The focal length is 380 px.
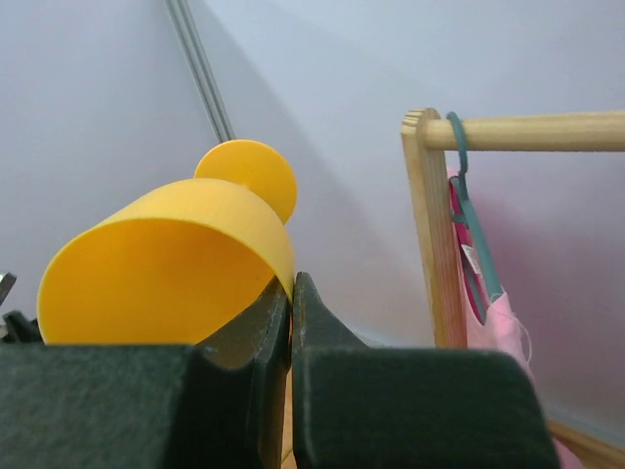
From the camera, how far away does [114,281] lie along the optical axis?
0.148 meters

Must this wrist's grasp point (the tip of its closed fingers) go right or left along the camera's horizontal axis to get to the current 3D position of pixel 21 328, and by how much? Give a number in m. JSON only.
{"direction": "left", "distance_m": 0.259}

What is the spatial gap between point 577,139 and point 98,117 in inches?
29.78

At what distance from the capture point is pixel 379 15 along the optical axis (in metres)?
0.529

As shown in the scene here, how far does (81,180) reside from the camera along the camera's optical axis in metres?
0.709

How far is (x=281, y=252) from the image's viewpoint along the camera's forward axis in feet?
0.431

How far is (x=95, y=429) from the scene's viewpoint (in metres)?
0.029

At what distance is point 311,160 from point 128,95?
0.384 m

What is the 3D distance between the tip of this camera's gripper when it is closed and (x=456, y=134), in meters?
0.237

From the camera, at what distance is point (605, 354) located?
531 millimetres

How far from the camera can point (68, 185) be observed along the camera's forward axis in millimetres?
696

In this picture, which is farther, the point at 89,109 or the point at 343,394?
the point at 89,109

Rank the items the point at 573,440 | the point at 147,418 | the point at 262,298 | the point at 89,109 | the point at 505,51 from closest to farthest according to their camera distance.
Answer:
the point at 147,418 < the point at 262,298 < the point at 505,51 < the point at 573,440 < the point at 89,109

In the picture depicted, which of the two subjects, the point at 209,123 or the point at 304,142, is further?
the point at 209,123

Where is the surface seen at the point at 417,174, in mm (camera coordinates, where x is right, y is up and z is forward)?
(101, 54, 354)

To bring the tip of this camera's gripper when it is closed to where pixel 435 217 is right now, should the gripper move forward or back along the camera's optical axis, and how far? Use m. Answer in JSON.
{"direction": "forward", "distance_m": 0.227}

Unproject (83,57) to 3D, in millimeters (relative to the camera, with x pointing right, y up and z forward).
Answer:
(-411, 317, 682)

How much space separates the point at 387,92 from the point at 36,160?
60.8 cm

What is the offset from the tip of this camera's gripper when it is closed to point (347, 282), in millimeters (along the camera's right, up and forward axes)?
(95, -101, 753)

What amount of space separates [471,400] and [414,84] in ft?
1.901

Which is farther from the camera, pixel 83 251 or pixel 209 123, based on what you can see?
pixel 209 123

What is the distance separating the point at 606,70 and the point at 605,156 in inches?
3.55

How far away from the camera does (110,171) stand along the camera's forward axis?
0.742 meters

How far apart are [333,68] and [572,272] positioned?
468mm

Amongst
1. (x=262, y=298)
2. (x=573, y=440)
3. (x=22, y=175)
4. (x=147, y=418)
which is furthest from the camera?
(x=22, y=175)

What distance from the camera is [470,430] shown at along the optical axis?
0.096 feet

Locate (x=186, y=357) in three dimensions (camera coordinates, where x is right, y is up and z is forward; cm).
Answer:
(-1.1, -1.1, 3.3)
